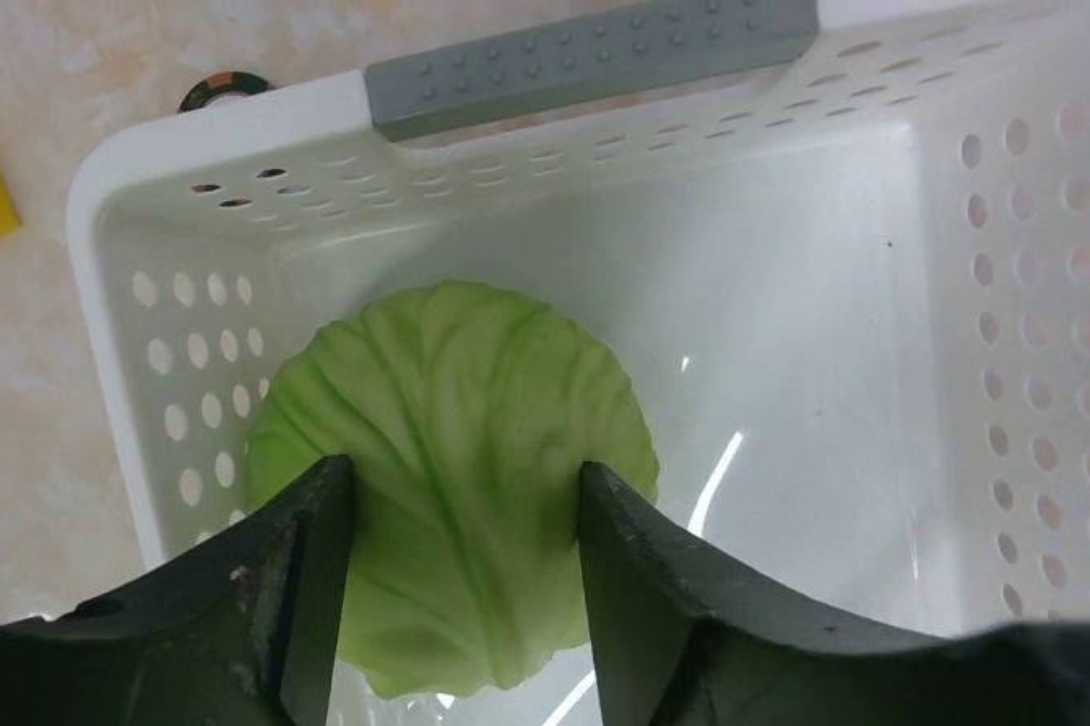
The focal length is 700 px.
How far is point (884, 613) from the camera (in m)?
0.212
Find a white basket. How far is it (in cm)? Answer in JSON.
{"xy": [835, 234], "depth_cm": 19.8}
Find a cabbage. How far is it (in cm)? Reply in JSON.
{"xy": [457, 388], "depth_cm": 14.0}
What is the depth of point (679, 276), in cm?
20.4
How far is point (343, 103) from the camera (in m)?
0.128
